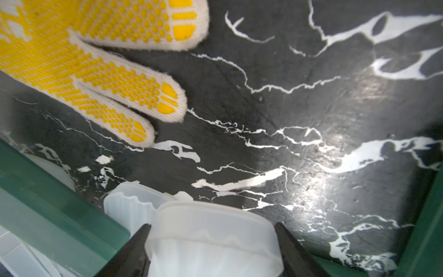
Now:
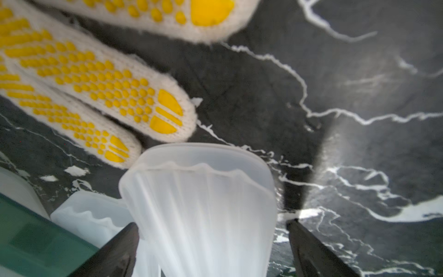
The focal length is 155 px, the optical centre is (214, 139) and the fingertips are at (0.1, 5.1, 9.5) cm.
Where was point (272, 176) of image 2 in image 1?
[241, 144]
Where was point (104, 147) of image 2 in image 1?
[130, 131]
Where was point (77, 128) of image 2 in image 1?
[113, 120]
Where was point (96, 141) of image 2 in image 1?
[125, 127]
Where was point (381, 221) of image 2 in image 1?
[330, 173]
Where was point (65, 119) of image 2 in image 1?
[105, 115]
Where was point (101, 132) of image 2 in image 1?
[128, 120]
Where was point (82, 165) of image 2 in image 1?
[108, 153]
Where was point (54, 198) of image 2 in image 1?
[85, 188]
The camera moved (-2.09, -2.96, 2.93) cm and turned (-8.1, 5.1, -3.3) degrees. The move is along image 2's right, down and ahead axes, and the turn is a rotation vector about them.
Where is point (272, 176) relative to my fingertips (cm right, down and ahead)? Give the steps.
In image 1: (241, 144)
Lens distortion: small
With the camera's turn undone = (241, 144) rotated by (8.1, -5.1, 3.3) degrees = (227, 123)
Parallax in y = 123 - 176 = -53 px
Pixels from centre = 123 - 139 = -16 px
Depth = (focal length * move down - pixels from centre * move ahead) / parallax = (155 * (-2.96) - (-16) * 2.93) / (-53) = (-458.8 - (-46.88)) / (-53) = -411.92 / (-53) = 7.8 cm
Right of the camera ≈ 2.9 cm
Down from the camera ≈ 1.7 cm
From the fingertips = (right, down, depth) - fingertips = (2.9, 1.7, 7.8) - (0.1, 5.1, 9.5) = (2.8, -3.4, -1.7) cm
Would closing now pinch that exact spot? no
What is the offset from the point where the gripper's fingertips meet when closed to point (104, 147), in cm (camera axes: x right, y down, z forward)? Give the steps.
In image 1: (130, 131)
Lens distortion: small
With the camera's turn undone = (130, 131) rotated by (8.1, -5.1, 3.3) degrees = (111, 102)
Parallax in y = 102 - 147 = -45 px
Pixels from centre = 102 - 139 = -37 px
Depth = (focal length * move down - pixels from centre * move ahead) / parallax = (155 * (-2.96) - (-37) * 2.93) / (-45) = (-458.8 - (-108.41)) / (-45) = -350.39 / (-45) = 7.8 cm
Right of the camera = (x - centre x) * depth / focal length = (104 - 214) * 7.8 / 155 = -5.5 cm
Down from the camera = (y - centre y) * depth / focal length = (147 - 139) * 7.8 / 155 = 0.4 cm
From the fingertips = (right, down, depth) - fingertips = (-5.5, 0.4, 7.8) - (0.1, 5.1, 9.5) = (-5.6, -4.7, -1.7) cm
Would closing now pinch that exact spot? no
